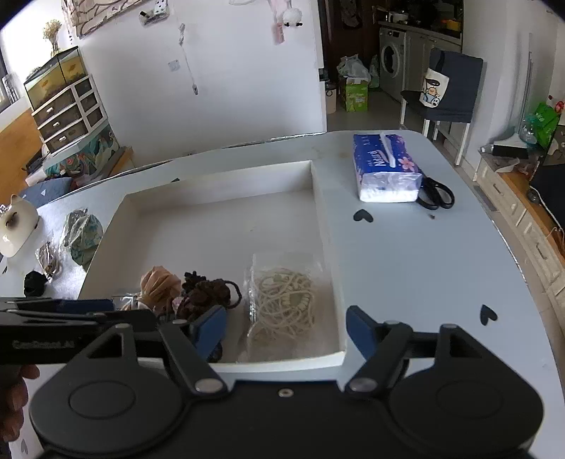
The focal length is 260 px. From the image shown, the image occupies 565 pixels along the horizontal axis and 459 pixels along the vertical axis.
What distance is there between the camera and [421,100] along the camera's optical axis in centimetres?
125.4

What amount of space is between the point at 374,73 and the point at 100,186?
3.197 meters

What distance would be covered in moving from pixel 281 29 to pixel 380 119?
59.79 inches

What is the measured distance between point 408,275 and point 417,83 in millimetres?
2463

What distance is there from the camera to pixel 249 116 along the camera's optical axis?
4.045ft

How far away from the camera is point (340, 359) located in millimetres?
211

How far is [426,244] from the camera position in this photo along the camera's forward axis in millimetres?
311

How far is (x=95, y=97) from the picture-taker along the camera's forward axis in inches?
37.09

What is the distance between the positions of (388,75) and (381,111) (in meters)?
0.644

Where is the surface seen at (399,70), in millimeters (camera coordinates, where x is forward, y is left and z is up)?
(2080, -1137, 1797)

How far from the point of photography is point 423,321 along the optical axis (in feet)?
0.813

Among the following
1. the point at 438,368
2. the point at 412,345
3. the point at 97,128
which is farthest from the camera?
the point at 97,128

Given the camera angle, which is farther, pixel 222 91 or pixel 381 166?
pixel 222 91

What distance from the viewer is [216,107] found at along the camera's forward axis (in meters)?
1.172

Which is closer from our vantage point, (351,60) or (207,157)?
(207,157)

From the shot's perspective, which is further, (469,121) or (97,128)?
(469,121)

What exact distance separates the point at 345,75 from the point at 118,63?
6.224 ft

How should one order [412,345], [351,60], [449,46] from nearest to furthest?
[412,345]
[449,46]
[351,60]

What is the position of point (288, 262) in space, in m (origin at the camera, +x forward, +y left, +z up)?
(0.305, 0.000, -0.019)

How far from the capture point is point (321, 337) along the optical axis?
254 mm

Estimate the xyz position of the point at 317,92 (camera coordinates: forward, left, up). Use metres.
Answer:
(1.153, -0.143, 0.765)

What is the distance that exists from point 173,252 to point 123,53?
1249 mm

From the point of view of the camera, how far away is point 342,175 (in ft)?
1.372
